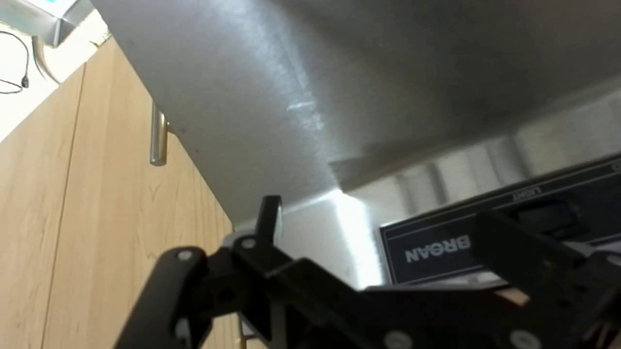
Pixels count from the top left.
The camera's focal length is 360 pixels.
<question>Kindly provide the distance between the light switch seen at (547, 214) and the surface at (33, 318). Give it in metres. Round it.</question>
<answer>0.45</answer>
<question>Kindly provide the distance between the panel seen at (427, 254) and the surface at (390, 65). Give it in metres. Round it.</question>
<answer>0.09</answer>
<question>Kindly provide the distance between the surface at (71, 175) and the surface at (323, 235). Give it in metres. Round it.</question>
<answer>0.35</answer>
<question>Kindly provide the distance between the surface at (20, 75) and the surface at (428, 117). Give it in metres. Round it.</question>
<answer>1.50</answer>
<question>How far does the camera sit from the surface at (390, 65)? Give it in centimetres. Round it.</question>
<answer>14</answer>
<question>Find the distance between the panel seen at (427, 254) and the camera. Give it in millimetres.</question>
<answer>165</answer>
